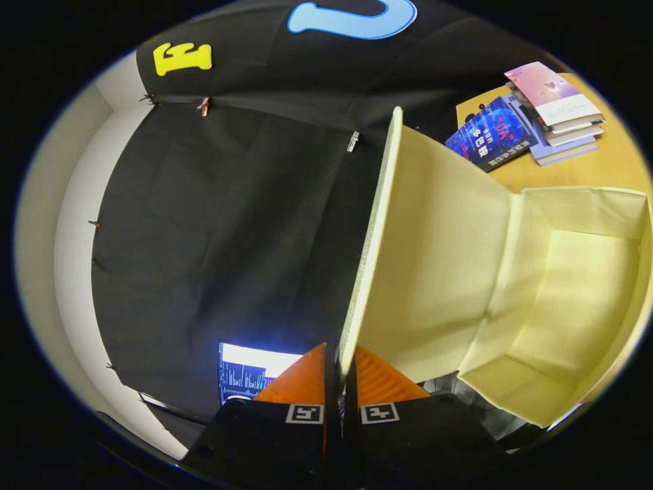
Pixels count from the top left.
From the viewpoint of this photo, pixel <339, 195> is 88.9 centimeters away.
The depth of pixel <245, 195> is 81.2 centimeters.
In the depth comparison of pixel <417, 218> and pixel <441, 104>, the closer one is pixel <417, 218>.
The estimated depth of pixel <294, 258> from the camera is 87.2 centimeters.
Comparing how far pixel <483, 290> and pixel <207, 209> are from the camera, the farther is pixel <207, 209>.
